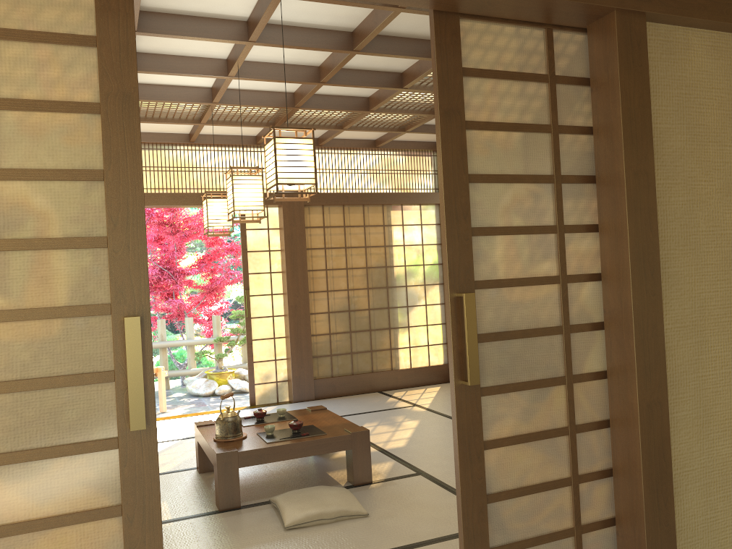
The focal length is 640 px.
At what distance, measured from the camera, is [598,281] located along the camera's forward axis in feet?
7.76

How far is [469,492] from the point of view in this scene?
2125 millimetres

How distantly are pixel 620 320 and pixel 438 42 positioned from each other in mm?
1141

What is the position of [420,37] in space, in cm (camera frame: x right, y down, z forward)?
(39, -168, 454)

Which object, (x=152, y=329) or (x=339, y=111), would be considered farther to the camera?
(x=152, y=329)

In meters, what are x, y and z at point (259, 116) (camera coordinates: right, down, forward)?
(-1.02, -1.51, 6.12)

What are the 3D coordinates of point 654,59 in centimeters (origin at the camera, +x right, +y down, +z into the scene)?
(104, -78, 232)

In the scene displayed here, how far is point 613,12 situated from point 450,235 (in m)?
0.96

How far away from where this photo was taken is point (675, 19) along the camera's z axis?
2.31 m

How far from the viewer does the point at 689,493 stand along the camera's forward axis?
2.33 metres

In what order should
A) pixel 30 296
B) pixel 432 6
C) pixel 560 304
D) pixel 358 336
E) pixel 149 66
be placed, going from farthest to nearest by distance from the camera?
pixel 358 336 > pixel 149 66 > pixel 560 304 > pixel 432 6 > pixel 30 296

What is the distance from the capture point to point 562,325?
2294mm

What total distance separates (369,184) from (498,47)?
5.51 metres

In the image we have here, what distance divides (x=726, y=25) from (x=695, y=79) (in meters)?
0.23

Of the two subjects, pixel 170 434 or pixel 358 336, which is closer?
pixel 170 434

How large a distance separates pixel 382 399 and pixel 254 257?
215 cm

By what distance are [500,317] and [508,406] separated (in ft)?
1.01

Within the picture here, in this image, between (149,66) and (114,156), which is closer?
(114,156)

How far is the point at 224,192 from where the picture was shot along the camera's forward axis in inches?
217

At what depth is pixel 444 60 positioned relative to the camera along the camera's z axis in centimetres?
213

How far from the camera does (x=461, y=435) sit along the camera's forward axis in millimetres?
2117

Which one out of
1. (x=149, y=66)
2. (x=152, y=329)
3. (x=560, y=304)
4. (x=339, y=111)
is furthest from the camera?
(x=152, y=329)

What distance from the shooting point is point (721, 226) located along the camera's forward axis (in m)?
2.43
